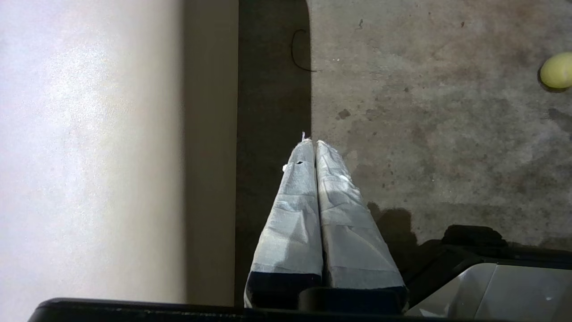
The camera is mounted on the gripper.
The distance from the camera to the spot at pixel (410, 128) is 60.2 cm.
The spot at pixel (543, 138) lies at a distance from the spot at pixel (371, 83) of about 37.2 cm.
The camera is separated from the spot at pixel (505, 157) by 59.6 cm.
